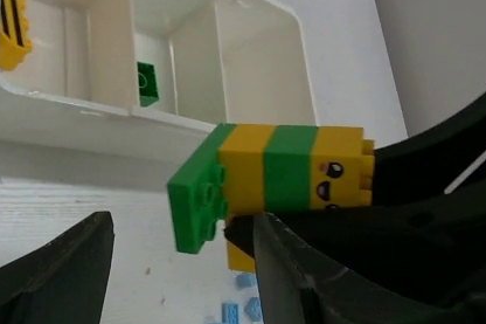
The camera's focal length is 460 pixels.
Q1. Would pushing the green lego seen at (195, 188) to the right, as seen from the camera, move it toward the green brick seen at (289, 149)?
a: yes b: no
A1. a

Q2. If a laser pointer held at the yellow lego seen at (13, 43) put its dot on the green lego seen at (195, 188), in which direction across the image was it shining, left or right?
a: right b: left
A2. a

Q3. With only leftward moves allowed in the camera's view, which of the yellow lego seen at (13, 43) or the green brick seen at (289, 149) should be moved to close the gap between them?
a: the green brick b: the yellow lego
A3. a

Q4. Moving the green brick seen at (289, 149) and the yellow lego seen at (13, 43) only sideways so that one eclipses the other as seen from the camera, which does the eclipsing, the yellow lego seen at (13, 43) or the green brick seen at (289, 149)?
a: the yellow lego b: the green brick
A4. b

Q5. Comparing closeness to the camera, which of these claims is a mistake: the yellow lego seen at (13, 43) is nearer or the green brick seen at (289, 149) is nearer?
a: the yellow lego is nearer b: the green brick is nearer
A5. a

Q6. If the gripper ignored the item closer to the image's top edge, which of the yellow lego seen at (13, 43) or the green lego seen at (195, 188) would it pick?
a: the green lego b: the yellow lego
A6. a

